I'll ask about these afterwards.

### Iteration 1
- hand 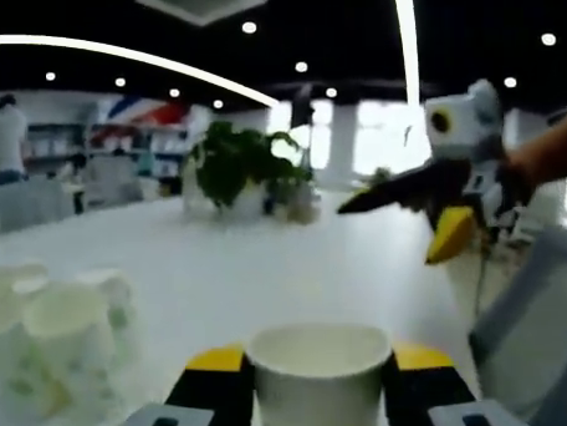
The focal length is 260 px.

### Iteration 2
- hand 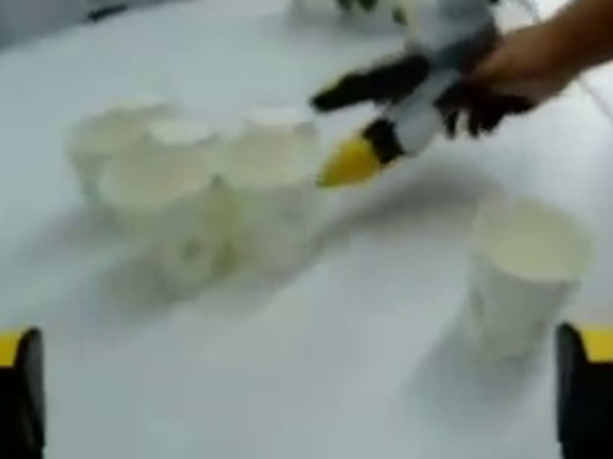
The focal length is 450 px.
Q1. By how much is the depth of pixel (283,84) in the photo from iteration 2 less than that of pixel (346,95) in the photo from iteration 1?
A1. 4.43 metres

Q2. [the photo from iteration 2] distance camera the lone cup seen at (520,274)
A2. 0.21 metres

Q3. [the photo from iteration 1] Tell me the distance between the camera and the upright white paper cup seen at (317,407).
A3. 0.07 metres

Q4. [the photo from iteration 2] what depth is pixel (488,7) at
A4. 0.29 metres

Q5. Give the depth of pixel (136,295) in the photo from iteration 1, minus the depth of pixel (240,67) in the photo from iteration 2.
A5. -0.35 metres

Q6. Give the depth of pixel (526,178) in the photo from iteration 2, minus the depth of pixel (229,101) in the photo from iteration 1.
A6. -5.57 metres

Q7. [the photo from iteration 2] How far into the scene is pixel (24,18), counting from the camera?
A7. 0.83 metres

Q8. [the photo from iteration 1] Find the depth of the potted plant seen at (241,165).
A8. 0.71 metres

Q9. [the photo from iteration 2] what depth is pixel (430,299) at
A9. 0.30 metres

